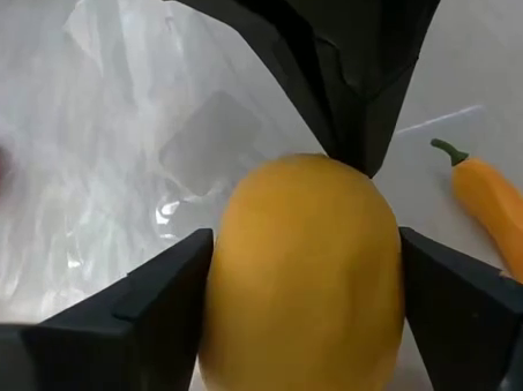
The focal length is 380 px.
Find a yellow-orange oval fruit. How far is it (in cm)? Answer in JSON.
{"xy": [304, 331], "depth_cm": 7.4}
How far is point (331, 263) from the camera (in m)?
0.08
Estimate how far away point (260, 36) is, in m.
0.10
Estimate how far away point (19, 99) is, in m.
0.18
